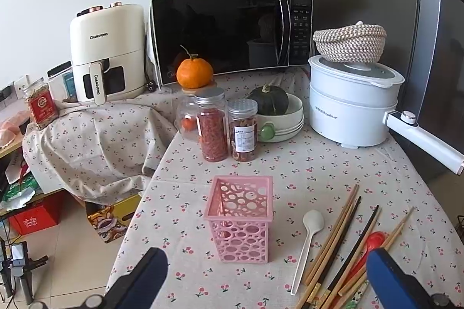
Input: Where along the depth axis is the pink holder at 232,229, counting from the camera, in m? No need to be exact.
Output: Approximately 0.27 meters
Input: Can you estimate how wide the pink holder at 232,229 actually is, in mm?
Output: Approximately 72 millimeters
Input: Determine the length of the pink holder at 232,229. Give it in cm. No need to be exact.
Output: Approximately 12 centimeters
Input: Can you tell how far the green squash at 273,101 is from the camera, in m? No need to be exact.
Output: Approximately 0.50 meters
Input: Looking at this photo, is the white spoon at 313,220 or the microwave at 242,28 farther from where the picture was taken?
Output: The microwave
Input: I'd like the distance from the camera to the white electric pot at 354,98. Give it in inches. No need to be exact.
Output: Approximately 17 inches
